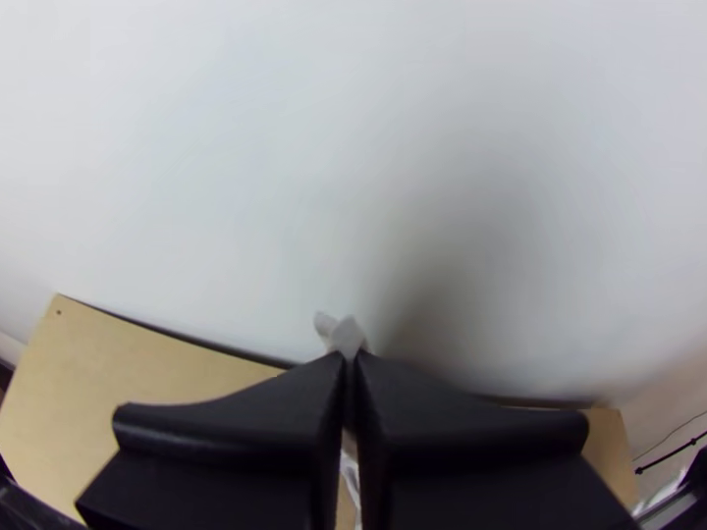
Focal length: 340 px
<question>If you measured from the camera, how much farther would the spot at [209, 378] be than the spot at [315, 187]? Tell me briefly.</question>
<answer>Approximately 11.6 cm.</answer>
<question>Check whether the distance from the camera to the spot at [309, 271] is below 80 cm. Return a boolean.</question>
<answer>True</answer>
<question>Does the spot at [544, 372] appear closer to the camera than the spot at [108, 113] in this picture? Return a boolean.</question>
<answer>False</answer>
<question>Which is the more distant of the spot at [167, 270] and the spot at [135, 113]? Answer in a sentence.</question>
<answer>It would be the spot at [167, 270].</answer>
